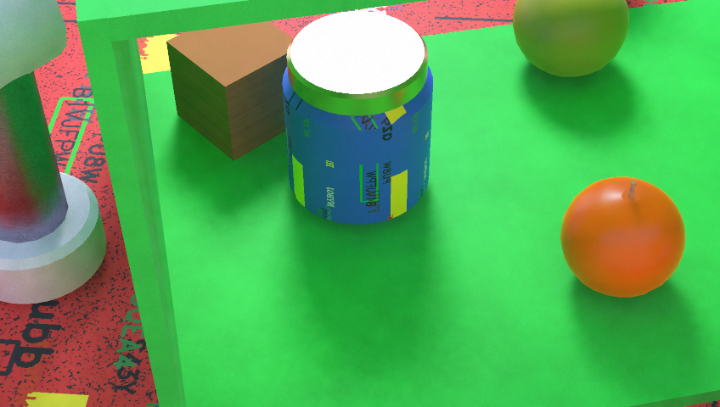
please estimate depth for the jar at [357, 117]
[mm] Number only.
616
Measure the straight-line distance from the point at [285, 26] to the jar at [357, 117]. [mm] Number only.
224
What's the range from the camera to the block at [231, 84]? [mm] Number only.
674
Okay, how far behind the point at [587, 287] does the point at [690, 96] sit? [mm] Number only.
111
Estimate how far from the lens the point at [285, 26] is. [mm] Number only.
820
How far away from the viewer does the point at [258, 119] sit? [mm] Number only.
707
